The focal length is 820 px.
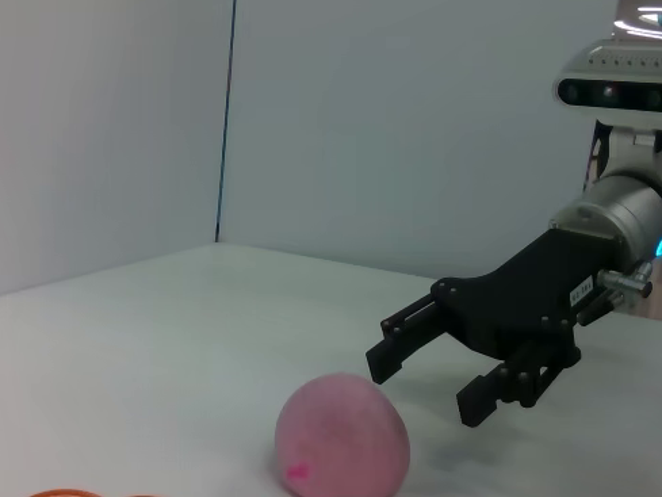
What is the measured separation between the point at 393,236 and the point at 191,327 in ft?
0.989

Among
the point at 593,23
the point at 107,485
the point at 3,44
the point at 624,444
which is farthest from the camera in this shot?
the point at 593,23

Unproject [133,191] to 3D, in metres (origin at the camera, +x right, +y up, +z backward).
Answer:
(-0.178, 0.051, -0.738)

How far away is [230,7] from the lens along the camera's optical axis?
2.735ft

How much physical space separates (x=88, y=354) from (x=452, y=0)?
476 millimetres

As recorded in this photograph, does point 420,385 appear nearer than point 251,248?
Yes

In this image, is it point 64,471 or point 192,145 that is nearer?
point 64,471

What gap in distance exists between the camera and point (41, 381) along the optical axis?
0.464m

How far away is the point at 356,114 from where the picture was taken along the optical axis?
0.822 metres

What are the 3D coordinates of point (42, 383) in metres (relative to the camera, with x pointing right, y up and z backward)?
(-0.163, -0.077, -0.460)

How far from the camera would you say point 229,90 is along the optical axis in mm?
856

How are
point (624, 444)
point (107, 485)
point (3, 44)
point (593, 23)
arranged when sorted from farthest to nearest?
point (593, 23), point (3, 44), point (624, 444), point (107, 485)

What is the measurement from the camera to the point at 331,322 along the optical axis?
25.01 inches

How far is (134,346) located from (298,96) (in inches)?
15.04

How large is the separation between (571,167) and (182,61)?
1.223ft

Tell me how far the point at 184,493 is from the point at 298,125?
21.26 inches

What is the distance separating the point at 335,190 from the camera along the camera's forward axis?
842mm

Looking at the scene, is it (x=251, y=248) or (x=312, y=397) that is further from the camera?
(x=251, y=248)

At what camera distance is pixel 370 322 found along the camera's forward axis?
645 mm

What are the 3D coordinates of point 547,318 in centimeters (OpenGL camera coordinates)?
(10.0, -3.3, -39.0)

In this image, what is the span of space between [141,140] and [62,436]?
390mm

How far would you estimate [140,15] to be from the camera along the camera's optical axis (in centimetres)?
70.9

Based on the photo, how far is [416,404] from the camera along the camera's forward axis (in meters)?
0.485
